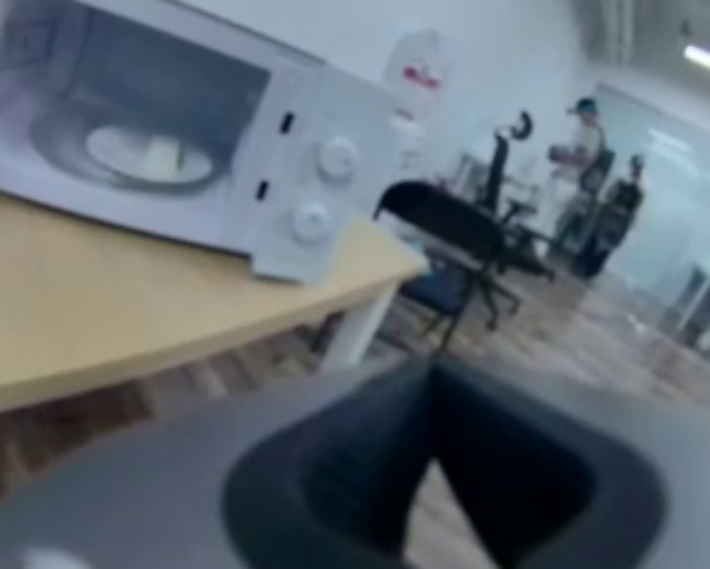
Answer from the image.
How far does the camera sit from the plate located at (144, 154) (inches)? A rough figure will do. 16 inches
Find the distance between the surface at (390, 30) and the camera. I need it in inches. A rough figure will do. 56 inches
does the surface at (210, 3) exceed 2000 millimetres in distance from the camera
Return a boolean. False
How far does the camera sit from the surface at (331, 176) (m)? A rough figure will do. 0.36 metres
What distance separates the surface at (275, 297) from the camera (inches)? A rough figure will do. 17 inches
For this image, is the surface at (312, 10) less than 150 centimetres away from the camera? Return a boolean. True
